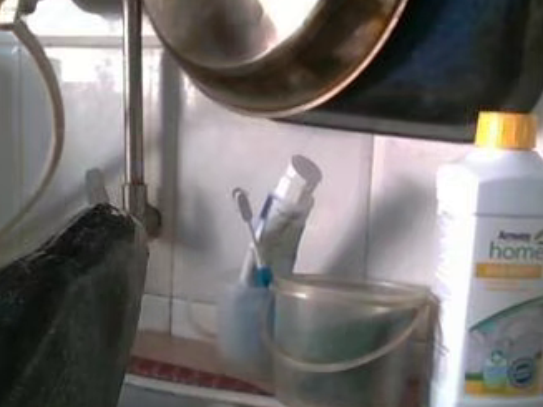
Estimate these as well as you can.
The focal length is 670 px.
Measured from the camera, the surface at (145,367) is 57.9 cm away.
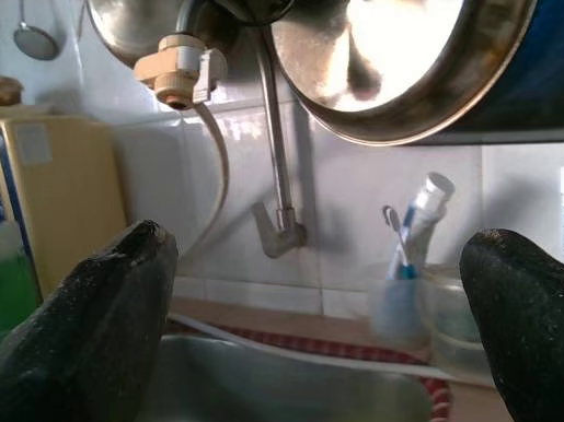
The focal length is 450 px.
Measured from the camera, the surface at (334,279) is 56.2 cm away.
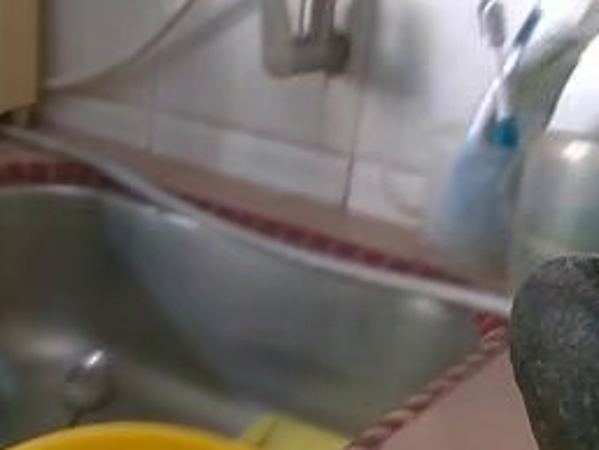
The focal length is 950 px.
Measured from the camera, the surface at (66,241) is 71.7 cm away.
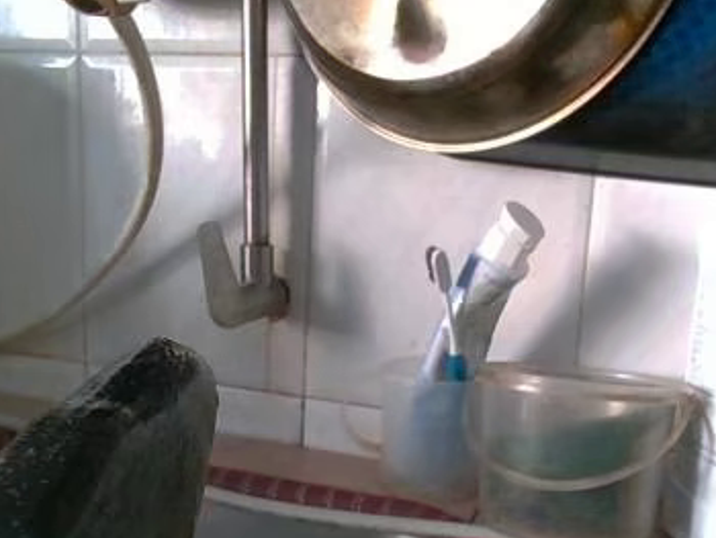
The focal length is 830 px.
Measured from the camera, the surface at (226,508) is 52.1 cm away.
